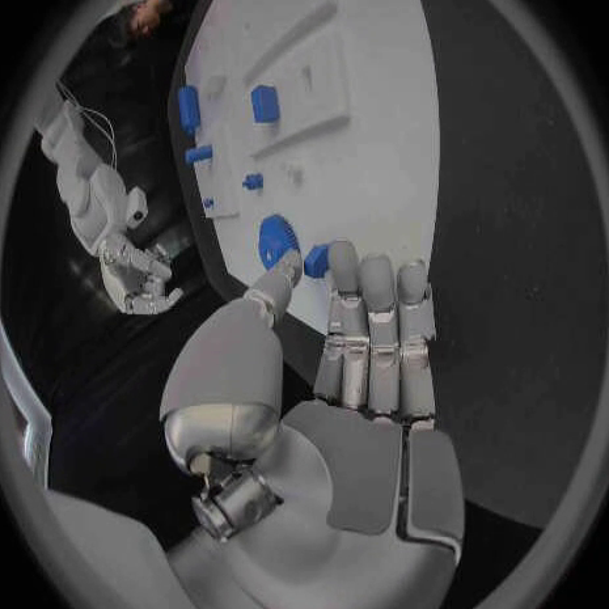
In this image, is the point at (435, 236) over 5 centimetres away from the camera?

Yes

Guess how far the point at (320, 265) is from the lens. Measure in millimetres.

The camera is 135 millimetres from the point at (320, 265).

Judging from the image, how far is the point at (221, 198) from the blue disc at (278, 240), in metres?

I'd say 0.139 metres.

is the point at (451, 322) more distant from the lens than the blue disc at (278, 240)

No

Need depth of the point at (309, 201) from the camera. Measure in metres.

0.136 metres or so.

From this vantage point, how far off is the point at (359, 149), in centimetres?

About 9.1 centimetres from the camera.

